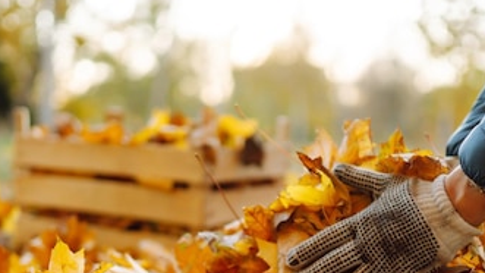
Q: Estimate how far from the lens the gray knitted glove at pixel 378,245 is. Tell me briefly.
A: Maybe 1.17 m.
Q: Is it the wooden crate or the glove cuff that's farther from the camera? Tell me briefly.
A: The wooden crate lies farther out.
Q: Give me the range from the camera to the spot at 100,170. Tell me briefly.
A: The spot at 100,170 sits about 2.06 m away.
